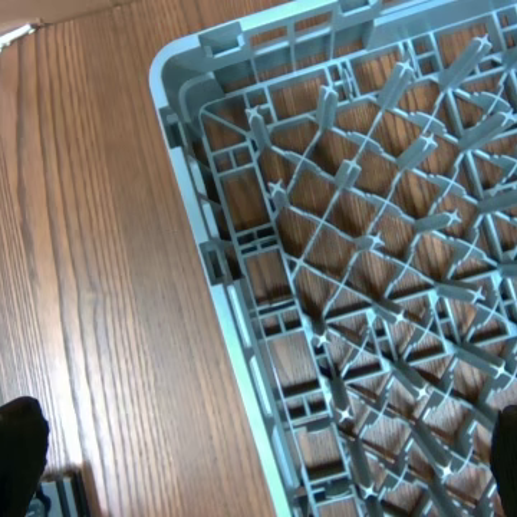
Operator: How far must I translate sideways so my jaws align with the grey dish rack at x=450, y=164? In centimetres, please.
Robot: 14.6 cm right.
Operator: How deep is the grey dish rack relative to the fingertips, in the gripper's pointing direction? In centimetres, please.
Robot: 30.7 cm.
